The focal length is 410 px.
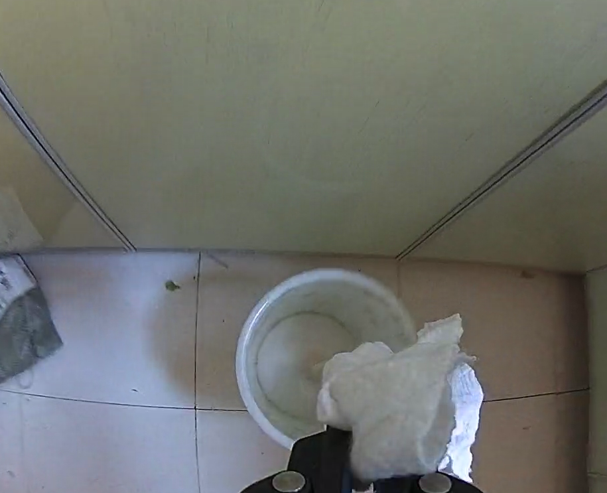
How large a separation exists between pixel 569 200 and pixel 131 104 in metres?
0.35

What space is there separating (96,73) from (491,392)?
1.764 ft

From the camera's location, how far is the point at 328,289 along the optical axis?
14.59 inches

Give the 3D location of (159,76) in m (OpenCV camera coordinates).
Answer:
(-0.080, -0.094, 0.201)

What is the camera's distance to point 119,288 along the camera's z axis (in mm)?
473

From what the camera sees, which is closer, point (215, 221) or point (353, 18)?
point (353, 18)

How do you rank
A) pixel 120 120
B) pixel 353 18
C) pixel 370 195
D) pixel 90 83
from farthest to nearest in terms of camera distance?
1. pixel 370 195
2. pixel 120 120
3. pixel 90 83
4. pixel 353 18

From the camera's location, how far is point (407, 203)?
35.6 centimetres

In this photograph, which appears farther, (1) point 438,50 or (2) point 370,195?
(2) point 370,195

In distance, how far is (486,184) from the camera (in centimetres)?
30.7

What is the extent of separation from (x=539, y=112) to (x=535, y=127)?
1.6 centimetres

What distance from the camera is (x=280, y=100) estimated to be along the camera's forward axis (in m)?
0.23

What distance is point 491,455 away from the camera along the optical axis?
17.73 inches

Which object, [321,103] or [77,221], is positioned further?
[77,221]

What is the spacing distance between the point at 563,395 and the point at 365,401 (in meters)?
0.56

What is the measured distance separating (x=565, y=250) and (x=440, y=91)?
33.5 centimetres

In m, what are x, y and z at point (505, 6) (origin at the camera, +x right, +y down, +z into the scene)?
(0.082, -0.110, 0.141)

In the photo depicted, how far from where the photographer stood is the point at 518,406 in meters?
0.47

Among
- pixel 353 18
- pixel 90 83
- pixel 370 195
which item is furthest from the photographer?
pixel 370 195

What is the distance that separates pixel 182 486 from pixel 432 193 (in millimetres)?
424

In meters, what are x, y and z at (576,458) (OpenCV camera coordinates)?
(0.411, 0.316, 0.456)

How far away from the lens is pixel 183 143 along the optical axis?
0.890 feet

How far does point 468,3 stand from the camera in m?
0.14
